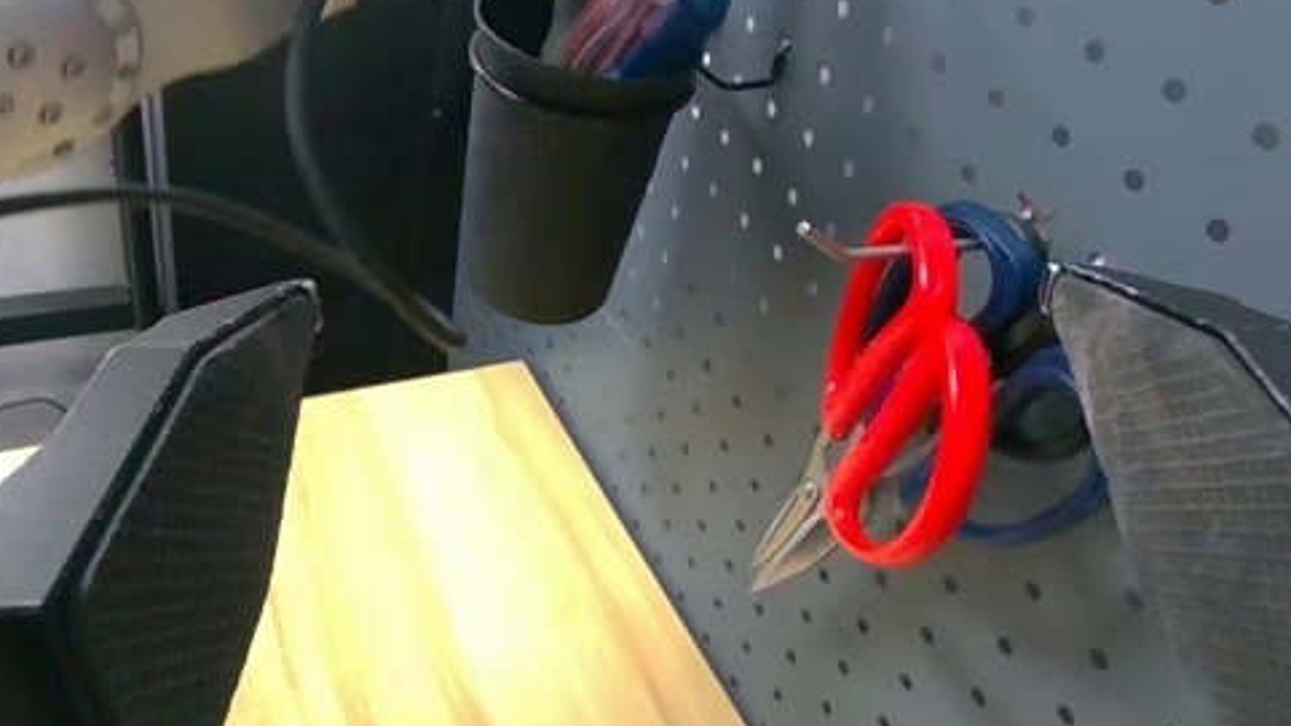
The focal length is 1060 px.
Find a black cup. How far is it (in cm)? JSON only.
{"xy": [558, 196], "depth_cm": 37.7}
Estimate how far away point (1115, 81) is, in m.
0.249
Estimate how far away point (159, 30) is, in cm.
24.4
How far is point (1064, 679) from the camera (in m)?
0.283
